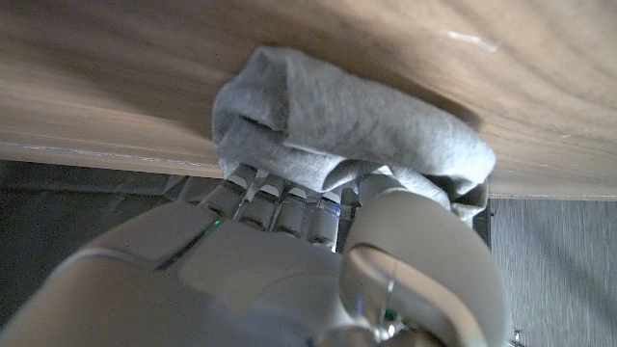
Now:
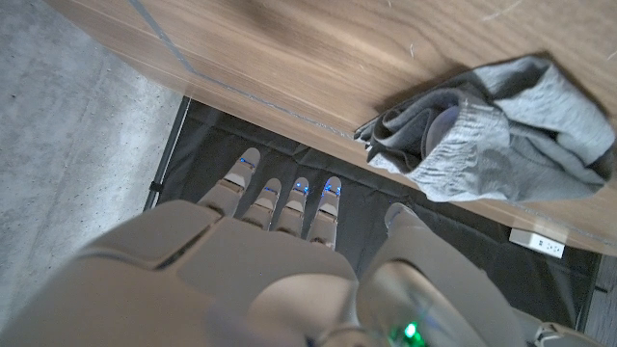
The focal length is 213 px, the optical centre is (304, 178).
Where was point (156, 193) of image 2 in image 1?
out of view
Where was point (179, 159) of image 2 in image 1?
out of view
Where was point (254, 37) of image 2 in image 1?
out of view
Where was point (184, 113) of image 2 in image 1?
out of view
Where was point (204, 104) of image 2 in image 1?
out of view
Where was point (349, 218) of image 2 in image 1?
hidden
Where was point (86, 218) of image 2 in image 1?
out of view
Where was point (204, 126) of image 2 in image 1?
out of view
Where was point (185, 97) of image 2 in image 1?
out of view
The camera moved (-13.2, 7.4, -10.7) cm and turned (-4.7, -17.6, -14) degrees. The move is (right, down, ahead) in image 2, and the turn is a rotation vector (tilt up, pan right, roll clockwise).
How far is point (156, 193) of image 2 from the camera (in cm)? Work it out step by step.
Same point in image 1: out of view, so can't triangulate
Depth by eye ≈ 64.5 cm
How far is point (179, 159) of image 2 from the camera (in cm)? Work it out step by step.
Same point in image 1: out of view, so can't triangulate
Depth by eye ≈ 65.0 cm
